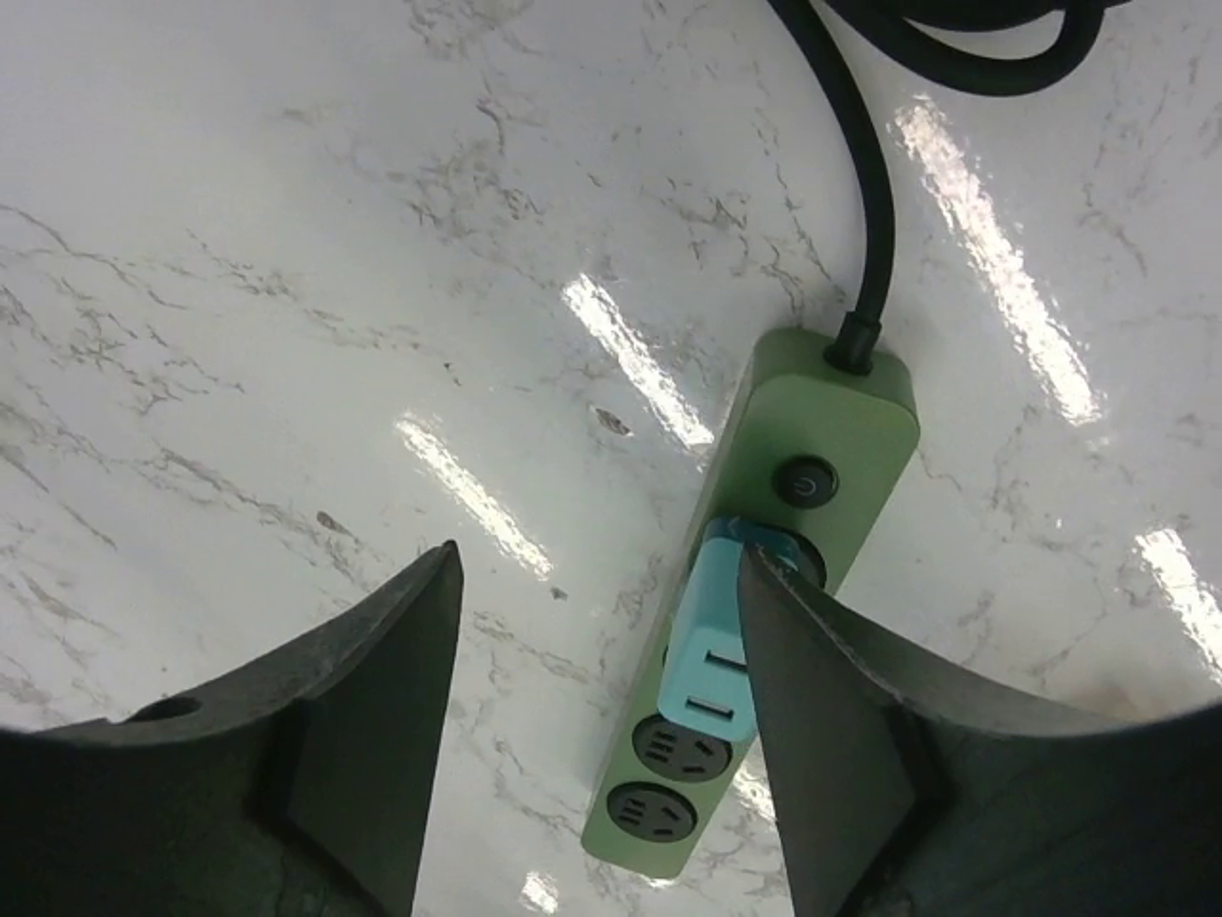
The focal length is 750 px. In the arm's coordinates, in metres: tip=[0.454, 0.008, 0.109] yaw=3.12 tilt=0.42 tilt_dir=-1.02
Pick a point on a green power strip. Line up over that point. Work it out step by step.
Green power strip: at (841, 430)
Going straight down, the gripper lands at: (672, 378)
Gap right in the picture ≈ 0.049 m
Gap up in the picture ≈ 0.001 m
Picture right, in the arm's axes = (cos(yaw), sin(yaw)) = (cos(3.12), sin(3.12)) = (-1.000, 0.022)
Picture up, in the arm's axes = (-sin(yaw), cos(yaw)) = (-0.022, -1.000)
Move = gap right × picture right + gap up × picture up = 0.049 × (-1.000, 0.022) + 0.001 × (-0.022, -1.000) = (-0.049, 0.000) m
New position = tip + move = (0.454, 0.008) + (-0.049, 0.000) = (0.405, 0.008) m
Length of the move = √((-0.049)² + 0.000²) = 0.049 m
Already lined up (within 0.02 m)? 0.049 ≥ 0.02, so no
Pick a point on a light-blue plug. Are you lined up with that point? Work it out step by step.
Light-blue plug: at (711, 640)
Going straight down, the gripper lands at: (672, 378)
Gap right in the picture ≈ 0.023 m
Gap up in the picture ≈ -0.036 m
Picture right, in the arm's axes = (cos(yaw), sin(yaw)) = (cos(3.12), sin(3.12)) = (-1.000, 0.022)
Picture up, in the arm's axes = (-sin(yaw), cos(yaw)) = (-0.022, -1.000)
Move = gap right × picture right + gap up × picture up = 0.023 × (-1.000, 0.022) + (-0.036) × (-0.022, -1.000) = (-0.022, 0.037) m
New position = tip + move = (0.454, 0.008) + (-0.022, 0.037) = (0.432, 0.045) m
Length of the move = √((-0.022)² + 0.037²) = 0.043 m
Lined up (within 0.02 m)? 0.043 ≥ 0.02, so no
